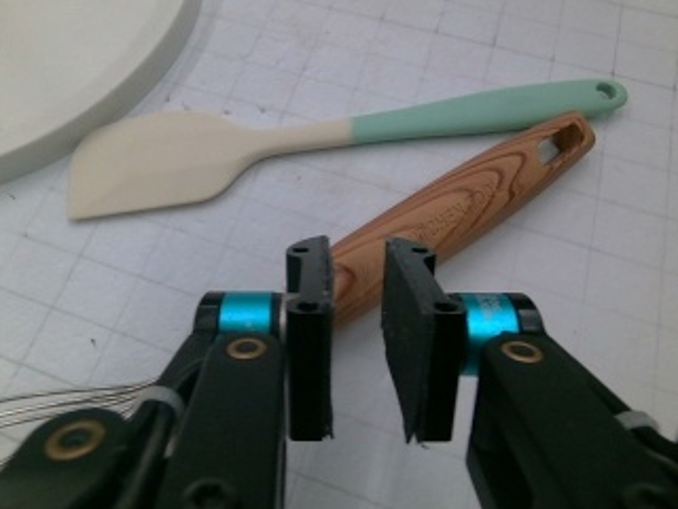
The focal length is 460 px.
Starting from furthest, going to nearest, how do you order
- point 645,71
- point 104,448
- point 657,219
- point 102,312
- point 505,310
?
point 645,71 → point 657,219 → point 102,312 → point 505,310 → point 104,448

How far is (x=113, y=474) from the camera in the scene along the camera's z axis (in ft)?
0.161

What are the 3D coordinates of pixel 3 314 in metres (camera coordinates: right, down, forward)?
(-0.111, 0.020, 0.144)

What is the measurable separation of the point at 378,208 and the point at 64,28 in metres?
0.145

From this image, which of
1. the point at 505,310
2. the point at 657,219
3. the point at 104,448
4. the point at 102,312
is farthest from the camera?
the point at 657,219

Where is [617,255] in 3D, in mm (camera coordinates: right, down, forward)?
(94, 0, 161)

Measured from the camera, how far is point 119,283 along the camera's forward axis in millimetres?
150

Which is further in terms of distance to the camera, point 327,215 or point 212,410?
point 327,215

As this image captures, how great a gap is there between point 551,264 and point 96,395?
0.503 ft

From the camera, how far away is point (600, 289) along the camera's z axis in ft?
0.512

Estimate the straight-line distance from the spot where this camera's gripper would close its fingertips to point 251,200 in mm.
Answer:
66

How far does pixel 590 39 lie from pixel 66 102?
0.210m

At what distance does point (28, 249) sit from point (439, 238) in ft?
0.457

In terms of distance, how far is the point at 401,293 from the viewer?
0.088 m

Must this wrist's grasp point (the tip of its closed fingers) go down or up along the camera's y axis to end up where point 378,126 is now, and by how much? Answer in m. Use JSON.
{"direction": "up", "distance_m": 0.053}

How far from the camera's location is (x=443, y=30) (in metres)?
0.195

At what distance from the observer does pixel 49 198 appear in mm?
160

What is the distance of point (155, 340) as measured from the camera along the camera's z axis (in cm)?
14.4

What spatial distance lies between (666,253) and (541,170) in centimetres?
5.3

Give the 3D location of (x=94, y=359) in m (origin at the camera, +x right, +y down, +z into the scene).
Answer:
(-0.078, 0.033, 0.141)

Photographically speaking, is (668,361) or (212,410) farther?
(668,361)

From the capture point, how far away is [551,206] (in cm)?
16.6

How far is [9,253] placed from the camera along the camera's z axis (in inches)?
6.00

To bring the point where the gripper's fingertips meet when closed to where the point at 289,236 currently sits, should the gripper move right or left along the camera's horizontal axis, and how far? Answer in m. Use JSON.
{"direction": "left", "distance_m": 0.021}

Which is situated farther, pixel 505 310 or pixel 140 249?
pixel 140 249

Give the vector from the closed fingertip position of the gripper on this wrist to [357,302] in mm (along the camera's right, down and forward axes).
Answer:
(1, 7, 11)

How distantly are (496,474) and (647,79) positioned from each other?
0.186 metres
